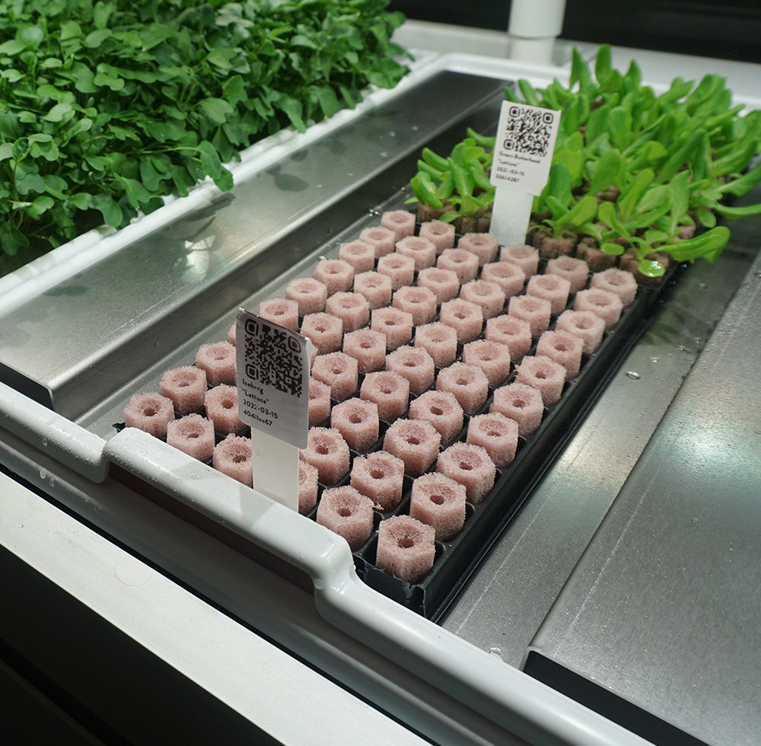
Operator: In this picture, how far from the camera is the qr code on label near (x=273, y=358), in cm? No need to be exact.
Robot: Roughly 56 centimeters
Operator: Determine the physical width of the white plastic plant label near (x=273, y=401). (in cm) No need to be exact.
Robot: Roughly 3 centimeters
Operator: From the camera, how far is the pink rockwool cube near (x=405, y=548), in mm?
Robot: Roughly 615 millimeters
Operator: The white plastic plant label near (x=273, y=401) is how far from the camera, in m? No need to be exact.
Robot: Roughly 0.57 meters
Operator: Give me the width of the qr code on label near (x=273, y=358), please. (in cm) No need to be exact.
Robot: Roughly 3 centimeters
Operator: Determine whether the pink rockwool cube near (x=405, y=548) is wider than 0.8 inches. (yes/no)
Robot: Yes
